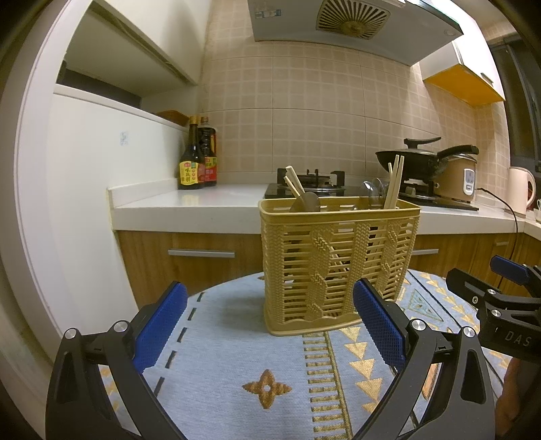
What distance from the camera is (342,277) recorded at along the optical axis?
0.199m

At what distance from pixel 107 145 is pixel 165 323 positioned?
45.3 centimetres

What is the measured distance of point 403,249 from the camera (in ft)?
0.671

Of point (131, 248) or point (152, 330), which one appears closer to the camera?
point (152, 330)

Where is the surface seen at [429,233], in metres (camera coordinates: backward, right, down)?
(-0.363, 0.351, 0.019)

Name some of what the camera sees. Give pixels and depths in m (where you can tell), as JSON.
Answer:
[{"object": "patterned cloth", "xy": [236, 355], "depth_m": 0.186}, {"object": "counter", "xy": [189, 206], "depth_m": 0.361}, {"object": "rice cooker", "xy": [460, 179]}, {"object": "utensil basket", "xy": [338, 267], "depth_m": 0.194}, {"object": "spoon", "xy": [306, 202], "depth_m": 0.176}, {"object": "wok", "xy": [409, 162], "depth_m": 0.568}]

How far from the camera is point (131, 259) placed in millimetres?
405

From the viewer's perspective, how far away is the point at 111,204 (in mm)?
360

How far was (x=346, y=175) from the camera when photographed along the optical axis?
0.906 metres

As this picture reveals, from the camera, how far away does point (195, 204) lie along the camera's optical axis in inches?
15.30

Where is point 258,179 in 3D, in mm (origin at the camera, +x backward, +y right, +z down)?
(-920, -56, -201)

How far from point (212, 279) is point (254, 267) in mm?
95

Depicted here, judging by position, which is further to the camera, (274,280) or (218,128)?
(218,128)

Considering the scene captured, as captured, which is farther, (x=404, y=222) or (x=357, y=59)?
(x=357, y=59)

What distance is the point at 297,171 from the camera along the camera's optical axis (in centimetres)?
90.7

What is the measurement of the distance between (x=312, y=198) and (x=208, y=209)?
0.767 ft

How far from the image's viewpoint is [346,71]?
2.524ft

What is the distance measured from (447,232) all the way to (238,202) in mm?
485
